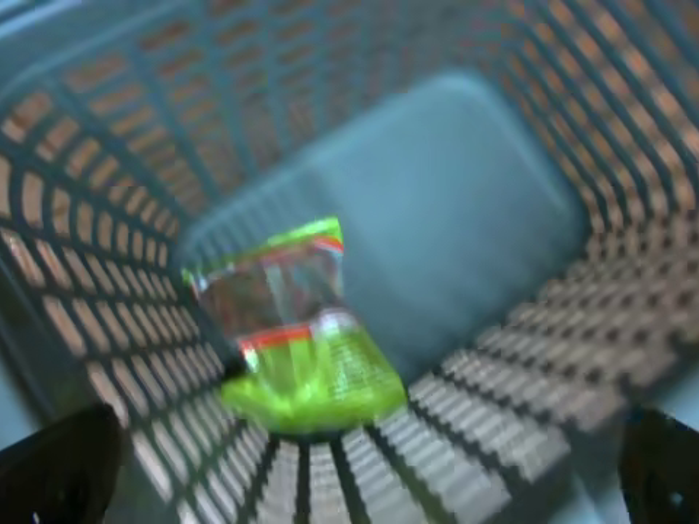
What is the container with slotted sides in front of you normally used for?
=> It is normally used for holding or carrying items, such as shopping.
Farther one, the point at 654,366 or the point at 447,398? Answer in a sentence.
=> Comparing the point at 654,366 with the point at 447,398, the object at greater depth is the point at 447,398.
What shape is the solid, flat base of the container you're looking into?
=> A rectangle with rounded corners
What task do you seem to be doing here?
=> I seem to be picking up an item from a container or placing it there.
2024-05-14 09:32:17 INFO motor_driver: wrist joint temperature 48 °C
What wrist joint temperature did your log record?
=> The log recorded a wrist joint temperature of 48 °C.
